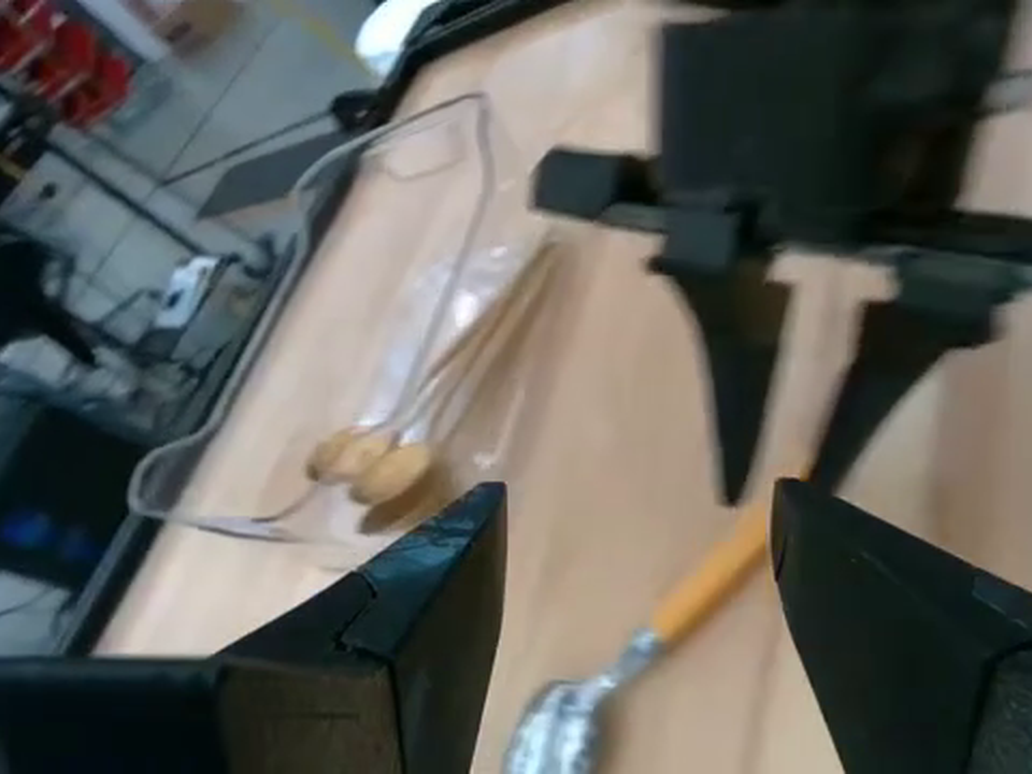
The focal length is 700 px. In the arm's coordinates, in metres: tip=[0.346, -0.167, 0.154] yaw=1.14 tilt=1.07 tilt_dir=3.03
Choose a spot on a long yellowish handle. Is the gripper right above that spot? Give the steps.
Long yellowish handle: pixel (704, 590)
Spot straight below the gripper: (850, 718)
Offset right in the picture ~ -0.043 m
Offset up in the picture ~ 0.051 m
Picture right, in the arm's axes = (cos(yaw), sin(yaw)) = (cos(1.14), sin(1.14)) = (0.418, 0.909)
Picture up, in the arm's axes = (-sin(yaw), cos(yaw)) = (-0.909, 0.418)
Move = offset right * picture right + offset up * picture up = -0.043 * (0.418, 0.909) + 0.051 * (-0.909, 0.418) = (-0.064, -0.018) m
Goal = tip + move = (0.346, -0.167) + (-0.064, -0.018) = (0.282, -0.185) m
Length of the move = sqrt((-0.064)**2 + (-0.018)**2) = 0.066 m
Lined up (within 0.02 m)? 0.066 >= 0.02, so no
